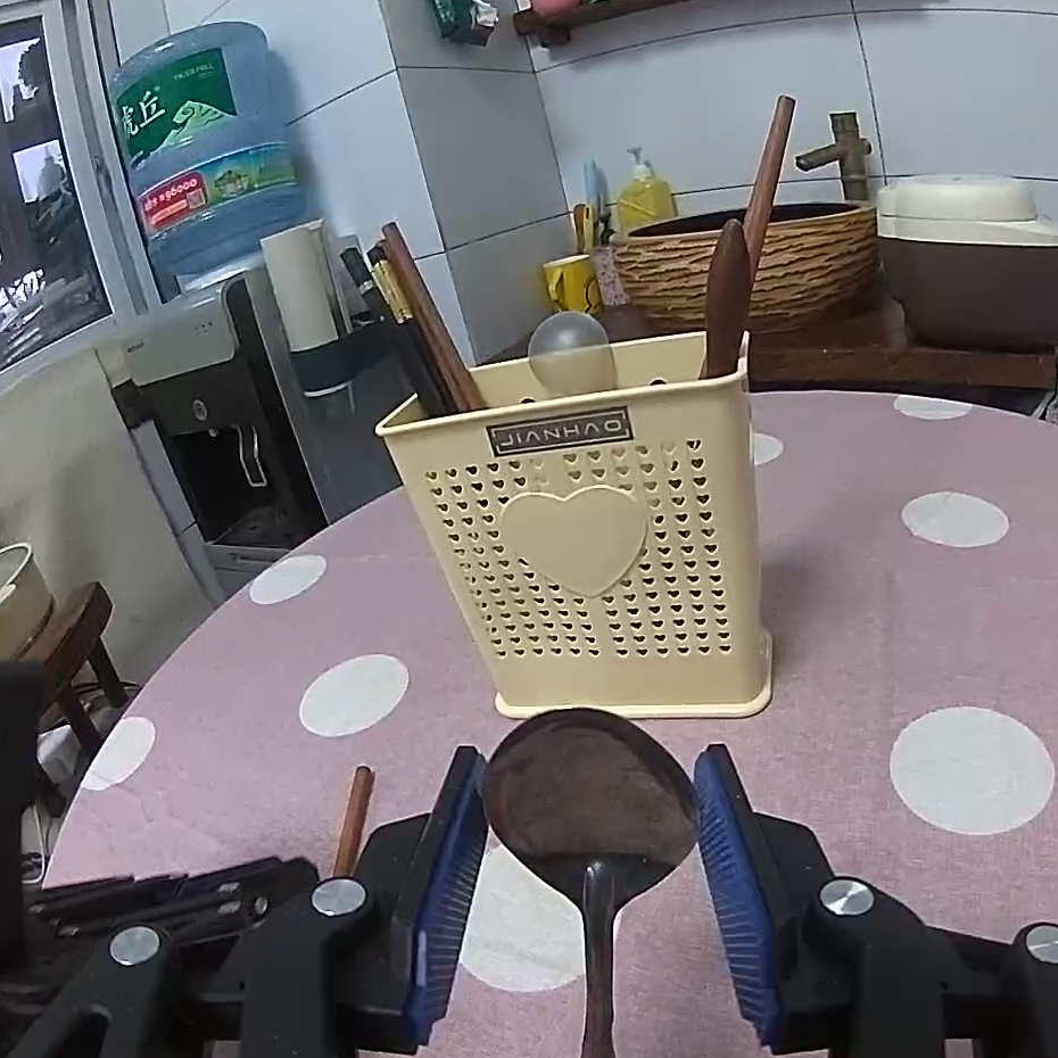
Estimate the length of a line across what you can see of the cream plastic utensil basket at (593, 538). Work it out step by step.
Real size ≈ 13.0 cm
Edges: (432, 546), (756, 521)
Size in the image = √((756 - 432)² + (546 - 521)²) = 325 px
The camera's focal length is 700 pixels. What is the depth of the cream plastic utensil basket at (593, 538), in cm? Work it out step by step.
Depth = focal length · real size / size in the image = 700 · 13.0 / 325 = 28.0 cm
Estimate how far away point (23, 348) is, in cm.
81.1
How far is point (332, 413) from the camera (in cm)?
91.9
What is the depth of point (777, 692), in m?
0.311
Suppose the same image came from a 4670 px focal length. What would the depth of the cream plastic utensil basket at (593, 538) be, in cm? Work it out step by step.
Depth = focal length · real size / size in the image = 4670 · 13.0 / 325 = 186.8 cm
